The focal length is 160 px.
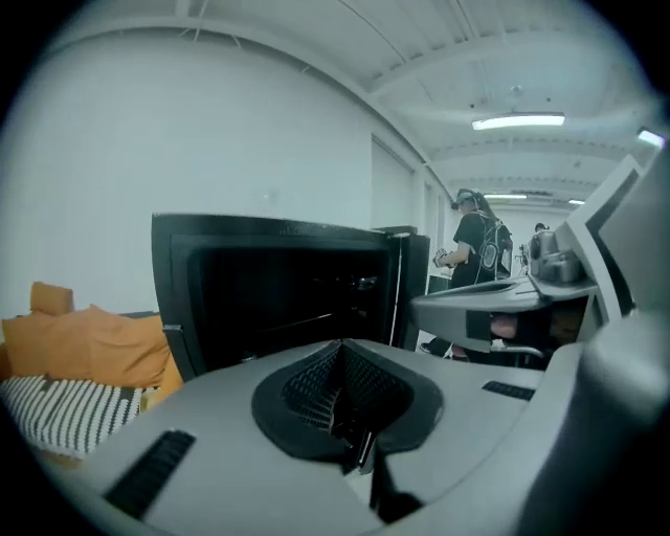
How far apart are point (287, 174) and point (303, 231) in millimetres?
1077

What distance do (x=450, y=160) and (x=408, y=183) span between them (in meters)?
0.94

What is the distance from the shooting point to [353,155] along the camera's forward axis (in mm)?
1383

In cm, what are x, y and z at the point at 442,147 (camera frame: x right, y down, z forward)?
(187.2, -211.5, 211.4)

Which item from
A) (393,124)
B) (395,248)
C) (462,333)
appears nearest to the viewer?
(462,333)

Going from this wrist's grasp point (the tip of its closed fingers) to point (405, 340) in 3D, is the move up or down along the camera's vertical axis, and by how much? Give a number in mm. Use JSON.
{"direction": "down", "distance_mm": 110}

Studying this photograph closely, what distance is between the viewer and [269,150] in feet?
2.92

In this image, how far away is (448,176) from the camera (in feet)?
10.37

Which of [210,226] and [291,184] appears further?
[291,184]

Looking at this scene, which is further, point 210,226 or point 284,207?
point 284,207

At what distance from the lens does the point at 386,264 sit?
1.002 ft

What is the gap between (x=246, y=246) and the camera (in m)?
0.14

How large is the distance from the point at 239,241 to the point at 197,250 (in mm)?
40

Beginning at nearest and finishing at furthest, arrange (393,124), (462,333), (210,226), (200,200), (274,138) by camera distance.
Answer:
1. (462,333)
2. (210,226)
3. (200,200)
4. (274,138)
5. (393,124)

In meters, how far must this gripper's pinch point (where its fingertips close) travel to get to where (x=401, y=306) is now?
0.23

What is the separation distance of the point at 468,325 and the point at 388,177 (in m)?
2.52

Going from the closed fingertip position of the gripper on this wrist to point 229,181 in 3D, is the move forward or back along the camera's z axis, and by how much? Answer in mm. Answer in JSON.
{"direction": "forward", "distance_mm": 667}

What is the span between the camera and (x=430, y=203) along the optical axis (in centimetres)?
334.1

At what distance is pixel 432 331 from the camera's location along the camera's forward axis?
0.11m

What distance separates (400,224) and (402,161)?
1139 mm

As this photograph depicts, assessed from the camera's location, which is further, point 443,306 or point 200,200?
point 200,200

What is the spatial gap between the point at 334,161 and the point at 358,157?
1.169 feet

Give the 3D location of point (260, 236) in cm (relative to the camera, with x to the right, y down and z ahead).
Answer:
(-7.8, -3.0, 14.9)

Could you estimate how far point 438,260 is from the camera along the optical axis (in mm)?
1129

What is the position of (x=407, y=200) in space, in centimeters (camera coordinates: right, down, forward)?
(126.0, -116.5, 257.5)

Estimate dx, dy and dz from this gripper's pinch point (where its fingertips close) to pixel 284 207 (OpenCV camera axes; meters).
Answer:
(-0.296, -0.367, 0.696)

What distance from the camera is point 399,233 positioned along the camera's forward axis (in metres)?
0.29
